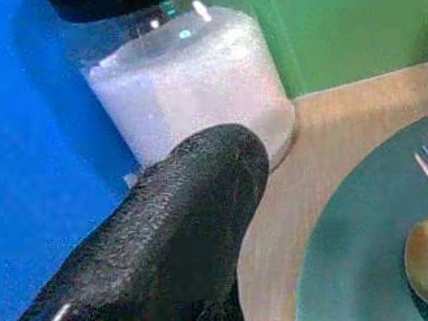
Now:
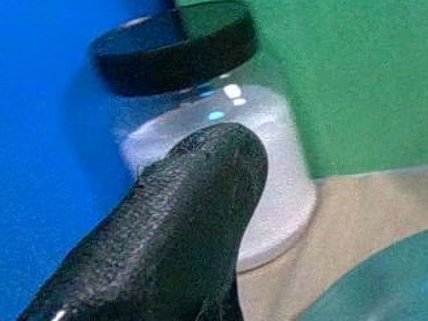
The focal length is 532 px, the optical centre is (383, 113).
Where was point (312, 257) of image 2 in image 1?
[301, 172]
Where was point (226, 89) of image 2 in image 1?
[191, 6]
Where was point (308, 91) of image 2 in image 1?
[270, 8]
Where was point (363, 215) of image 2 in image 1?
[344, 126]
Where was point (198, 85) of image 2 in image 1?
[159, 4]
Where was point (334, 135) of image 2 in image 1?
[302, 51]
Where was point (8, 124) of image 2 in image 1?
out of view
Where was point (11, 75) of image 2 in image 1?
out of view
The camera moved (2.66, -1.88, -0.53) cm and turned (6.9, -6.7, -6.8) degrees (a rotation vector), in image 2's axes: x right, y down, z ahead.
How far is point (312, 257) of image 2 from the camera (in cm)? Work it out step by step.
Same point in image 1: (301, 172)
Lens distortion: small
With the camera's turn undone = (301, 172) rotated by (-6.9, 6.7, 6.8) degrees = (353, 230)
Shift in x = 353 - 312 = 41 px
Pixels from centre = 353 - 383 = -30 px
Depth = (focal length · move right - pixels from centre · move ahead) / shift = (532 · 2.66 - (-30) · (-0.53)) / 41 = (1415.12 - 15.9) / 41 = 1399.22 / 41 = 34.1 cm
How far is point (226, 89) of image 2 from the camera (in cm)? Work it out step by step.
Same point in image 1: (191, 6)
Lens distortion: small
With the camera's turn undone = (191, 6) rotated by (-6.9, 6.7, 6.8) degrees = (271, 57)
Shift in x = 271 - 226 = 45 px
Pixels from centre = 271 - 383 = -112 px
Depth = (focal length · move right - pixels from centre · move ahead) / shift = (532 · 2.66 - (-112) · (-0.53)) / 45 = (1415.12 - 59.36) / 45 = 1355.76 / 45 = 30.1 cm
